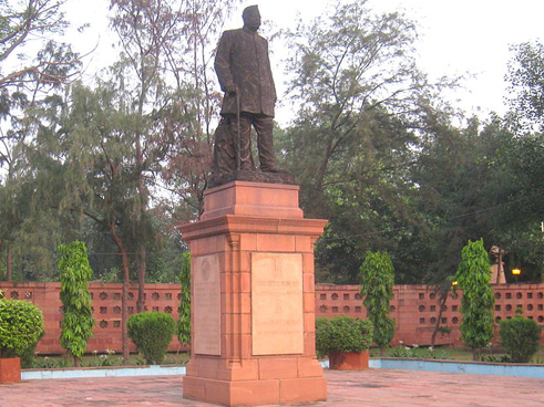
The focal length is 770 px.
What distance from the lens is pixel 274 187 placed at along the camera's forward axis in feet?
33.6

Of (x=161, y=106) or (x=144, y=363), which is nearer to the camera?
(x=144, y=363)

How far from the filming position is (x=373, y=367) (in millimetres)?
18140

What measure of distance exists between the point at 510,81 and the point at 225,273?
50.7 ft

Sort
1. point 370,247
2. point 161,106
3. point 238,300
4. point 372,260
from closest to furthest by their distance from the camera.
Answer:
point 238,300 → point 372,260 → point 161,106 → point 370,247

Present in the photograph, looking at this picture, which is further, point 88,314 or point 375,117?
point 375,117

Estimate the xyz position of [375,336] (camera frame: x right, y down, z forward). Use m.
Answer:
(2.59, 3.37, 19.39)

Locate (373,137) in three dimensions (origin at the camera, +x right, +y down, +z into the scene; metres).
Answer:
(3.28, -2.12, 25.15)

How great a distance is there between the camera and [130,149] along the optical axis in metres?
22.9

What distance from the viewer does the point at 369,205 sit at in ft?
92.8

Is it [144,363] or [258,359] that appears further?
[144,363]

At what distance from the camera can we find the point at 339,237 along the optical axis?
29.4m

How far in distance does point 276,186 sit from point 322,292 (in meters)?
14.4

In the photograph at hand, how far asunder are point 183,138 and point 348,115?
18.5 ft

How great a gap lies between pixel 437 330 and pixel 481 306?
8825mm

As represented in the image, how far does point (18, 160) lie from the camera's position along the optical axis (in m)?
22.5

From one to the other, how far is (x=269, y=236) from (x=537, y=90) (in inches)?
575

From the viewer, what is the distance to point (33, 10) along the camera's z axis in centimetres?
2647

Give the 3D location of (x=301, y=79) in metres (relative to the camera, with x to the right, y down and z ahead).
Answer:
(0.97, -4.07, 25.46)

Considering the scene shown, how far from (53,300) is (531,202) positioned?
1435 cm

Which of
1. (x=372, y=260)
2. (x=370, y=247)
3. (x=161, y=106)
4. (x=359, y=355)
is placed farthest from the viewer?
(x=370, y=247)

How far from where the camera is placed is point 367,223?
1105 inches

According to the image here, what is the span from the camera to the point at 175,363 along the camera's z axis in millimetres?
16814
